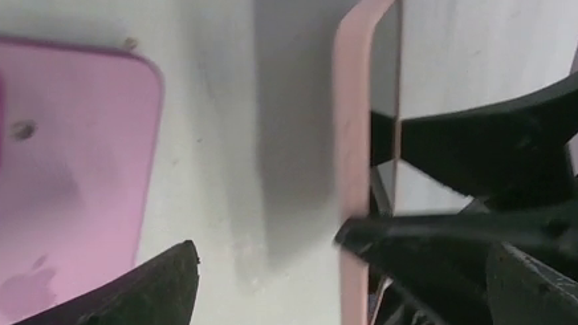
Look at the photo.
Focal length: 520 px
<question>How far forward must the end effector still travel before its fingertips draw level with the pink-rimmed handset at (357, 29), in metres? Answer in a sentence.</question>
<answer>In the pointing direction, the distance still to close between the jaws and the pink-rimmed handset at (357, 29) is 0.065 metres.</answer>
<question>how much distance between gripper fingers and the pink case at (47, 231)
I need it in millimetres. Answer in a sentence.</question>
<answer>The gap from the gripper tips to the pink case at (47, 231) is around 85 millimetres.</answer>
